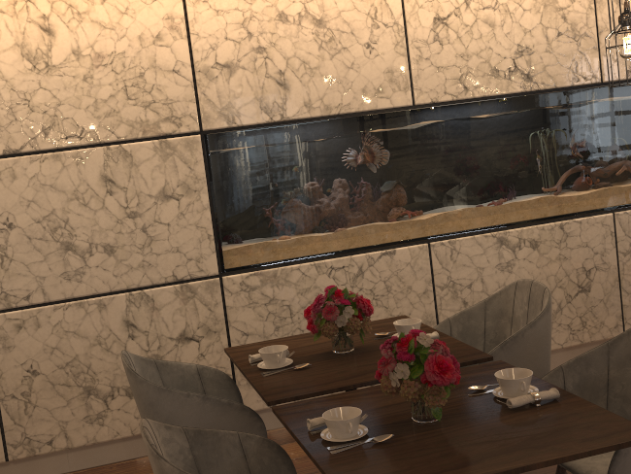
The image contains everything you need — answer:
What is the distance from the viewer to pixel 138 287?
462 cm

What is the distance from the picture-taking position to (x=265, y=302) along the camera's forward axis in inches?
189

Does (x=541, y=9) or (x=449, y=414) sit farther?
(x=541, y=9)

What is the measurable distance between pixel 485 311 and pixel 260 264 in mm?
1332

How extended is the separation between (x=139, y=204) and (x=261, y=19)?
3.96 feet

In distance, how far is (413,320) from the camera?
3791mm

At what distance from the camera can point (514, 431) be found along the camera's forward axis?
2.56m

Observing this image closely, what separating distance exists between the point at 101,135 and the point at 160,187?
16.3 inches

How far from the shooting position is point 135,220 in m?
4.57

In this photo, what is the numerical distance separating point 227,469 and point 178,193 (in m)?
2.10

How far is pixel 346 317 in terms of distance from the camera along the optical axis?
3553mm

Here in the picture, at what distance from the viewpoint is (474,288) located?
516cm

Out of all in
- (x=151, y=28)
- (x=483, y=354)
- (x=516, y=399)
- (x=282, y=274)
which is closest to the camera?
(x=516, y=399)

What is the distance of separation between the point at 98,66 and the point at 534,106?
2563 millimetres

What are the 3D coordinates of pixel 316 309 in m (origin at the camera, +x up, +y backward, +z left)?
(-0.30, -3.57, -0.01)

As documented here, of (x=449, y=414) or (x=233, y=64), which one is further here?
(x=233, y=64)

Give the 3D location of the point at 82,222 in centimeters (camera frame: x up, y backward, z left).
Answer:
(7, -449, 123)

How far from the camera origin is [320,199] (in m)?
4.87

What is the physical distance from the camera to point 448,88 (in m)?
5.00

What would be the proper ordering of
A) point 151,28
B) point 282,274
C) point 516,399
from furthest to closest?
point 282,274
point 151,28
point 516,399

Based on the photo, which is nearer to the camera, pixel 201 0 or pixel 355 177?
pixel 201 0

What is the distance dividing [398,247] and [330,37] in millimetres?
1264

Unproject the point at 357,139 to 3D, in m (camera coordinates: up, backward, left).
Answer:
(0.56, -4.90, -0.24)
